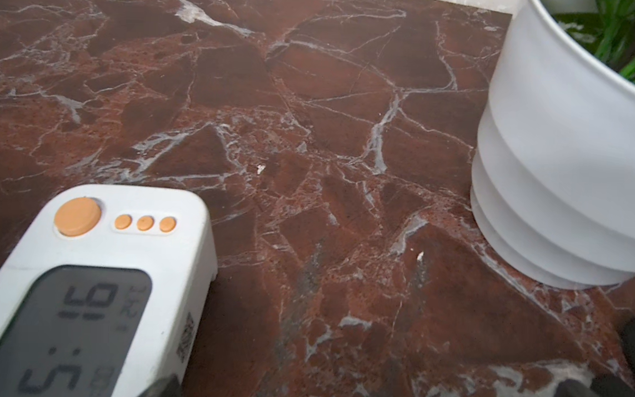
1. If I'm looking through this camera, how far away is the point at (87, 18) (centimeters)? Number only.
29.9
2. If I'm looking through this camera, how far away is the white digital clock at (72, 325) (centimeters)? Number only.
13.7
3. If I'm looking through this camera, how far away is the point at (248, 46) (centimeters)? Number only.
29.2
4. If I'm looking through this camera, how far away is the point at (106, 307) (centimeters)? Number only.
14.0
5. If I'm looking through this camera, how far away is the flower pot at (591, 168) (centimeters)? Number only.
11.7
